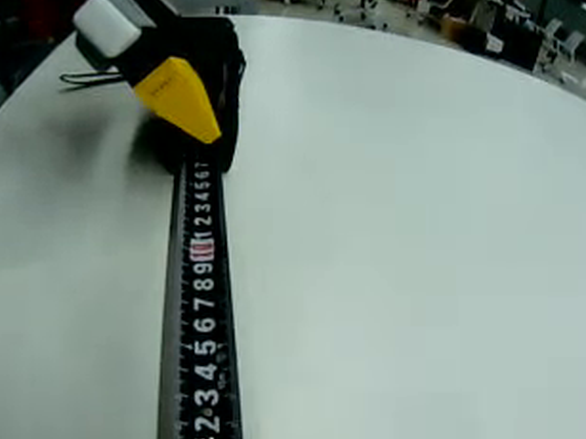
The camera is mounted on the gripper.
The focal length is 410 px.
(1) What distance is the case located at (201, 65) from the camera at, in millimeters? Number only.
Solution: 212
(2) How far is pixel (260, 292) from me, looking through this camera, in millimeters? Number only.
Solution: 181
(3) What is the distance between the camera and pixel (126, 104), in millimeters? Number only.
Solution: 306
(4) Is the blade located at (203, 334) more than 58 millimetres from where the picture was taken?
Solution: Yes.
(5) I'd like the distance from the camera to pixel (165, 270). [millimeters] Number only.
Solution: 182
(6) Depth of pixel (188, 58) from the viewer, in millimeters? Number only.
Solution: 210
